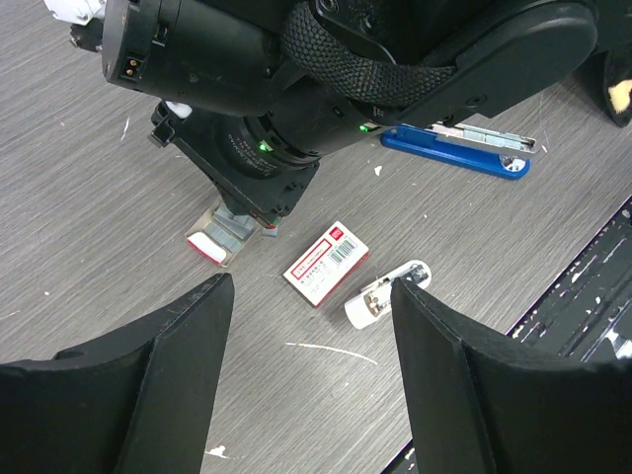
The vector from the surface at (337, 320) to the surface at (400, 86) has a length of 9.6 inches.
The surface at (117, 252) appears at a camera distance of 12.9 inches.
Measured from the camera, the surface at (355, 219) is 14.2 inches away.
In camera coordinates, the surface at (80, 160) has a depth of 13.6 inches.
